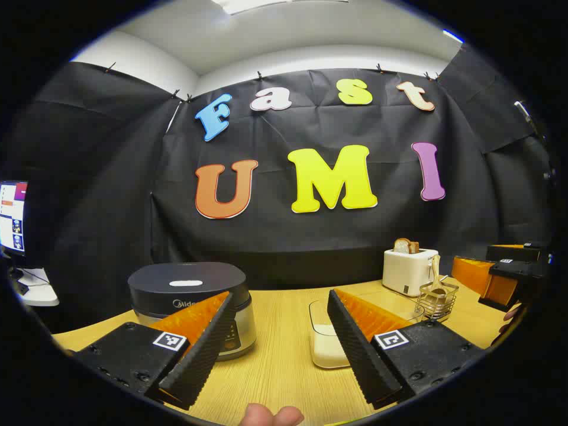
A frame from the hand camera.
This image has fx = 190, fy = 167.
What's the distance from my viewpoint to the spot at pixel x=293, y=97?
[A] 1763 mm
[B] 2625 mm
[C] 796 mm
[D] 1185 mm
C
What's the distance from my viewpoint to the spot at pixel x=264, y=267?
[A] 705 mm
[B] 327 mm
A
What's the distance from my viewpoint to the spot at pixel x=390, y=242?
[A] 639 mm
[B] 1027 mm
A
